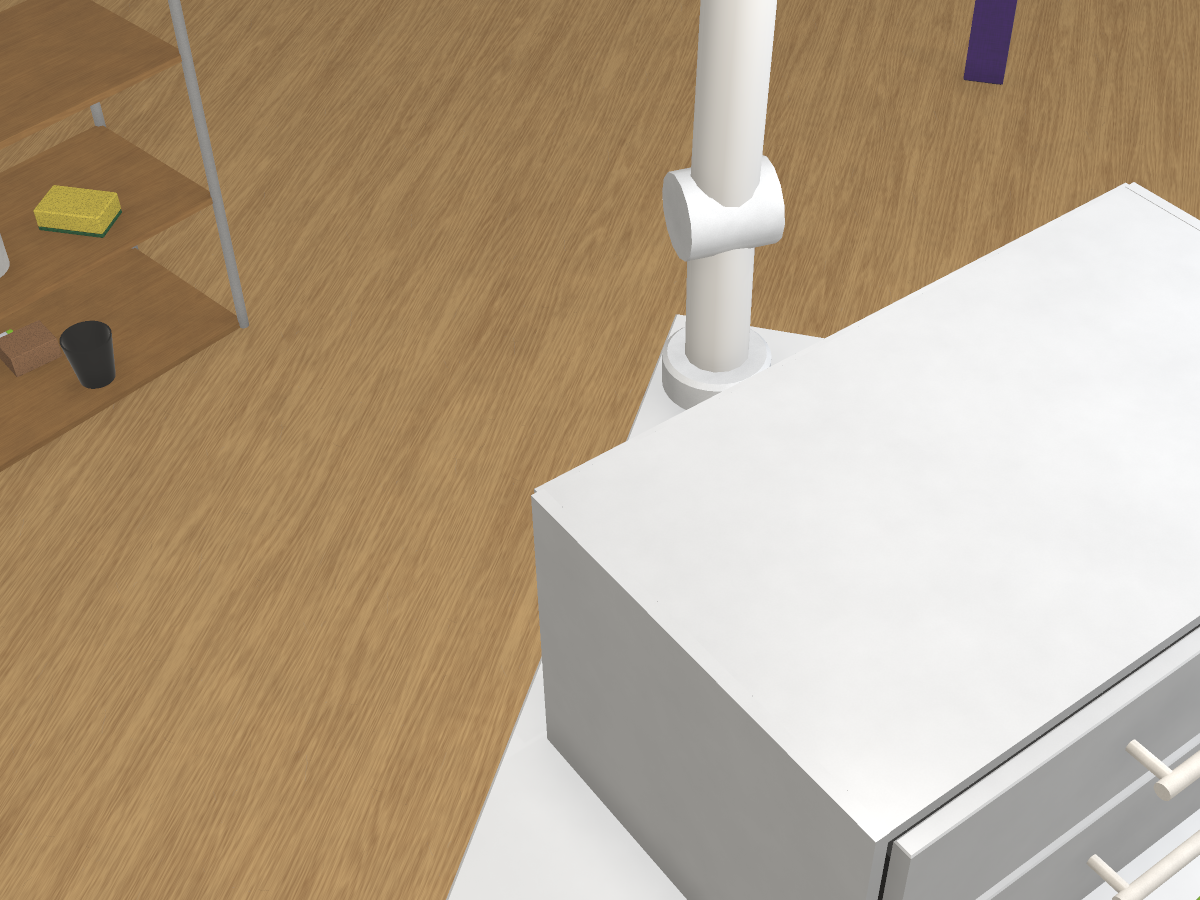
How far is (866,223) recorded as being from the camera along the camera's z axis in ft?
9.211

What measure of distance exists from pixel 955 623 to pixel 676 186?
0.467 metres

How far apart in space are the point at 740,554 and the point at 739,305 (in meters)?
0.407

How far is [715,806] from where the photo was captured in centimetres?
91.7

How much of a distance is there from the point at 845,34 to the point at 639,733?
8.347ft

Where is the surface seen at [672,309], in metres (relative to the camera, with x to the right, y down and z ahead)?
(0.116, -0.226, 2.649)

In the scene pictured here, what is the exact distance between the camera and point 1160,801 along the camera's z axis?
3.223ft

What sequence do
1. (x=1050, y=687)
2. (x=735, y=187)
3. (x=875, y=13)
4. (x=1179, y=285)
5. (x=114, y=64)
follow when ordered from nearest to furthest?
1. (x=1050, y=687)
2. (x=1179, y=285)
3. (x=735, y=187)
4. (x=114, y=64)
5. (x=875, y=13)

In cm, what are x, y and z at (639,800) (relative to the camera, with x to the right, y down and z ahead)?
(2.4, 21.5, 101.2)

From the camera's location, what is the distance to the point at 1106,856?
97.9 centimetres

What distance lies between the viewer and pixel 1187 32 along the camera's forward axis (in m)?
3.245

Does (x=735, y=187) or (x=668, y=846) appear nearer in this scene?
(x=668, y=846)

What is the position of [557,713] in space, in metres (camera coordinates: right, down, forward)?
(-0.028, 0.171, 1.068)

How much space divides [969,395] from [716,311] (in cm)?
31.5

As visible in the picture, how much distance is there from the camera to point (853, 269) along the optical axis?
2.716 metres

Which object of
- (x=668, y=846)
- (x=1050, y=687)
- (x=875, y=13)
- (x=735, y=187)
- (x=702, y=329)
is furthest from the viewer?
(x=875, y=13)

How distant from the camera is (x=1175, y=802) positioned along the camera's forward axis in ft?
3.292

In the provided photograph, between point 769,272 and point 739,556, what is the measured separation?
6.070ft

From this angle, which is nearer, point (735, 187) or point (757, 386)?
point (757, 386)

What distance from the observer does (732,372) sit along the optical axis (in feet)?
4.330

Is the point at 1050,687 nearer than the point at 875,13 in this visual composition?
Yes

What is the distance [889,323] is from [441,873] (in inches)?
43.05

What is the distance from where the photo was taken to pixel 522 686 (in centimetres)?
210.4
